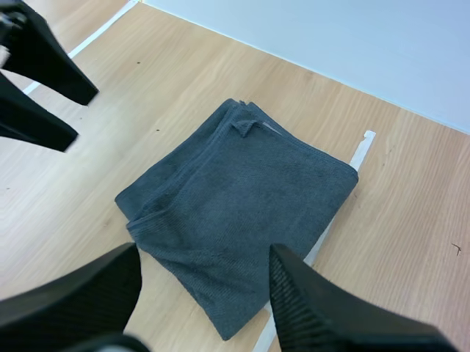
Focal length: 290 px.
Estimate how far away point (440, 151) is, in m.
0.344
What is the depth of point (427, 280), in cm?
28.1
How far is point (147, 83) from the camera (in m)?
0.406
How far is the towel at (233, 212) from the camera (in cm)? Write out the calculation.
Actual size: about 20.0 cm
Edges: (169, 271), (307, 145)
Size in the image = sqrt((307 - 169)^2 + (271 - 145)^2) = 187 px
Depth = focal length * actual size / size in the image = 290 * 20.0 / 187 = 31.0 cm
